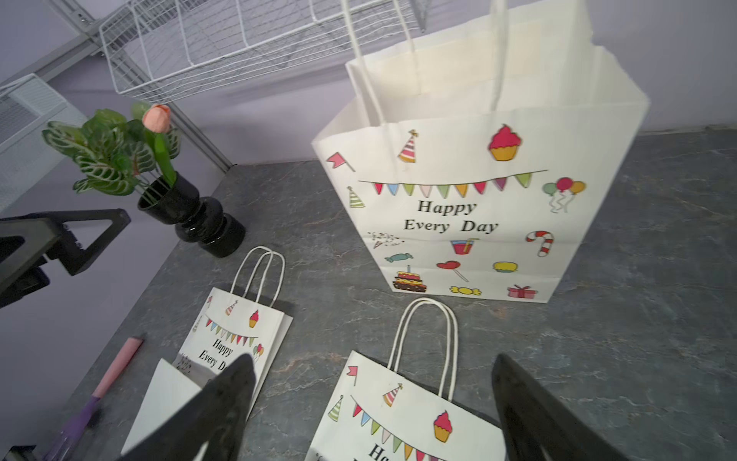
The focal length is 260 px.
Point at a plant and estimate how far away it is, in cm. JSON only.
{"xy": [111, 146], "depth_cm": 41.2}
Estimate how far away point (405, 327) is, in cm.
37.3
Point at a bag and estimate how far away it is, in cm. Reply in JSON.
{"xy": [472, 152], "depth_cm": 18.3}
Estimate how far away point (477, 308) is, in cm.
35.7
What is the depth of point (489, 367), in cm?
31.6
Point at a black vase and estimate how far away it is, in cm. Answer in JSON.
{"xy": [198, 218], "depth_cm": 53.2}
